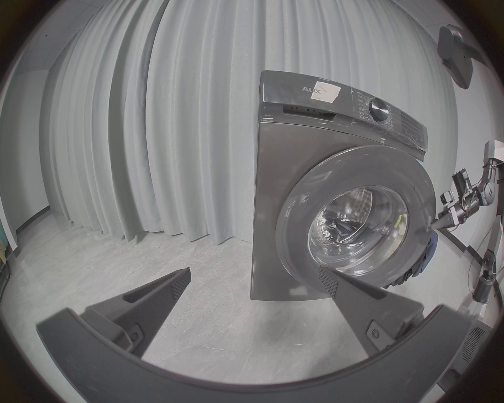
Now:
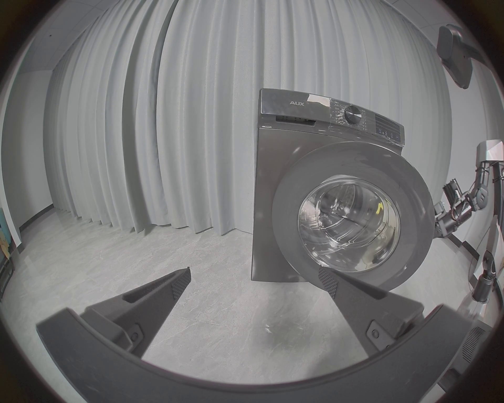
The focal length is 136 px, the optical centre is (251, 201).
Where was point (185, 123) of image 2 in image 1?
[176, 120]
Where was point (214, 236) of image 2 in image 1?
[210, 245]
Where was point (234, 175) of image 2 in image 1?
[231, 179]
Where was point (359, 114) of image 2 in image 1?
[386, 110]
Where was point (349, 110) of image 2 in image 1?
[374, 103]
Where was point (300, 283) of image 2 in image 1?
[305, 302]
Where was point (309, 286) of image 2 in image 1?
[315, 304]
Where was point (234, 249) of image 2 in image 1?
[232, 260]
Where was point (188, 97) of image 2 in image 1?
[179, 91]
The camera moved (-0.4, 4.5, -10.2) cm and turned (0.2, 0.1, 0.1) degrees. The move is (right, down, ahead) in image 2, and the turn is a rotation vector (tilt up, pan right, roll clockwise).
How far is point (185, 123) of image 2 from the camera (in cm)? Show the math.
Same point in image 1: (176, 120)
Lens distortion: too large to triangulate
Estimated depth ~ 73.0 cm
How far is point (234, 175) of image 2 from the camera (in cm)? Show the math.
Same point in image 1: (231, 179)
Lens distortion: small
Without the rotation = (231, 179) rotated by (-0.2, -0.1, -0.1) degrees = (231, 180)
Disparity in y = 180 - 175 = 5 px, too small to triangulate
Estimated depth ~ 91.2 cm
